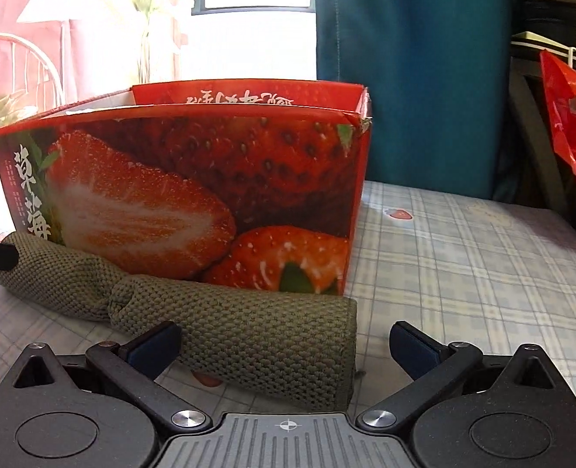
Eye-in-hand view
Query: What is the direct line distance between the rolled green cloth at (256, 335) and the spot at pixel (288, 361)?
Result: 0.7in.
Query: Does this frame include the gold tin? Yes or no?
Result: No.
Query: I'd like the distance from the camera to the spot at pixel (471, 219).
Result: 13.5in.
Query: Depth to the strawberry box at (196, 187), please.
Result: 6.3in.
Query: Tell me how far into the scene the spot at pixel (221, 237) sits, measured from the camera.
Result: 6.8in.
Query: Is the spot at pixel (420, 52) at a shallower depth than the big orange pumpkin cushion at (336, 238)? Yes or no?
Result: No big orange pumpkin cushion in view.
